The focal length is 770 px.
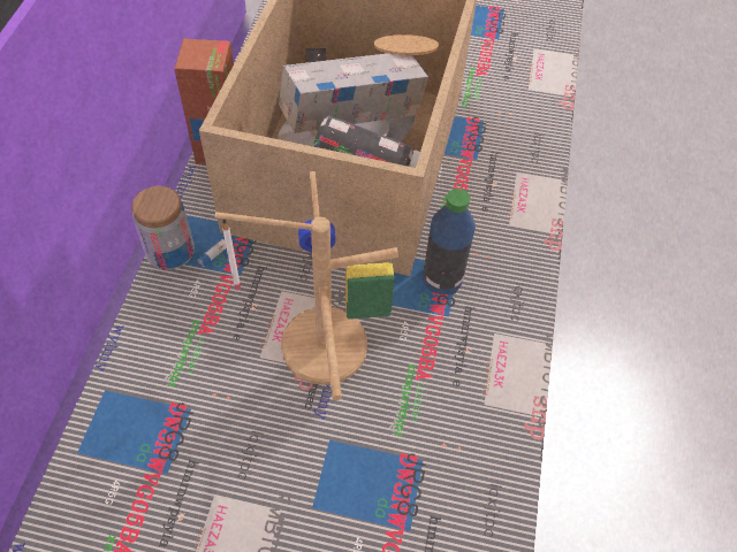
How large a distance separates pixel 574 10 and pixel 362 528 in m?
1.080

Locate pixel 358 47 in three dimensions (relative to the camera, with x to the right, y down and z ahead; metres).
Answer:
(-0.017, -0.391, 1.326)

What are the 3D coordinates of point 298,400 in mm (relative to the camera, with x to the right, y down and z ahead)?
(-93, 167, 1034)

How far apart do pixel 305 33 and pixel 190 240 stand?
1.452 ft

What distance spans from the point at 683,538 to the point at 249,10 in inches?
75.37

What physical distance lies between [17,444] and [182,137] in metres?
0.941

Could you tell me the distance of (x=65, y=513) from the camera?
3.077ft

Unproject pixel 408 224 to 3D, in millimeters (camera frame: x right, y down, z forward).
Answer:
(54, -70, 1056)

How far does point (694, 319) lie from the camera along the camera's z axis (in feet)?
6.078

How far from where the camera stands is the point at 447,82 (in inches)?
42.13

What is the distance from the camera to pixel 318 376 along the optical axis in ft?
3.410

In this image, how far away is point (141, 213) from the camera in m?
1.057

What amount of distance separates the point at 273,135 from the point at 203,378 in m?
0.462

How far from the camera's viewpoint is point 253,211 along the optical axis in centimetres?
112.0

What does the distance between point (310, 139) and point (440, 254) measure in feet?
1.072

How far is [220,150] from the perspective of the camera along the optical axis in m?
1.027

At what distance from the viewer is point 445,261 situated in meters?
1.068

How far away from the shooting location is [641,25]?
8.060ft

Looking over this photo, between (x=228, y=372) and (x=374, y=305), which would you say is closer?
(x=374, y=305)
